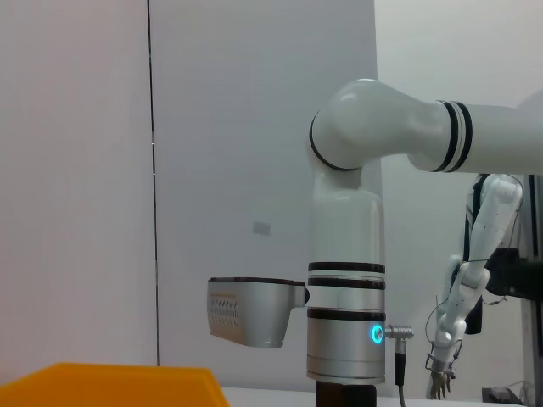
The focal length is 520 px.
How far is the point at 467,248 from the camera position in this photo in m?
1.848

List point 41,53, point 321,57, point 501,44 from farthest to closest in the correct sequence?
point 501,44 > point 321,57 > point 41,53

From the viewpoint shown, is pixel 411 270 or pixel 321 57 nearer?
pixel 321 57

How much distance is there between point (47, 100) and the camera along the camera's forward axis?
66.8cm

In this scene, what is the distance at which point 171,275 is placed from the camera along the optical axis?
35.68 inches

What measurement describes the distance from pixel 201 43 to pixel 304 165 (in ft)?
0.937

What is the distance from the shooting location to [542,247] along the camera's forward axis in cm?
195.4

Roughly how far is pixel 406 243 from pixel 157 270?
156.6 cm

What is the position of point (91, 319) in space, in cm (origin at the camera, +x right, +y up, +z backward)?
(-24.6, -16.0, -73.4)

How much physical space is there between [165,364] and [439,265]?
1607 mm

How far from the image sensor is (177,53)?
3.018 feet

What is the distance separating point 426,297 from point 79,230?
1821 millimetres

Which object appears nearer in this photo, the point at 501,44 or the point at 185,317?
the point at 185,317

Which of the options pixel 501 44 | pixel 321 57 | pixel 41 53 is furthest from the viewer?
pixel 501 44

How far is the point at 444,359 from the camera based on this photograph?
1842 mm

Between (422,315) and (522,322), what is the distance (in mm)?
382

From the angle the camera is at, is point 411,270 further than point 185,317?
Yes

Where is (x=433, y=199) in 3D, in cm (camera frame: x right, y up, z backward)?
(72.2, 2.6, -223.2)

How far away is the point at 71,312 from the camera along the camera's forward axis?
0.696 metres

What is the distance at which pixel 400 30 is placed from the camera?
7.514 ft

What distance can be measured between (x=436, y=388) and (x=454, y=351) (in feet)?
0.481

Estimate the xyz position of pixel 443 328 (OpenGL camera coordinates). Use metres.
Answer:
(0.624, -0.433, -1.835)

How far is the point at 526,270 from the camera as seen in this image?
1905 mm
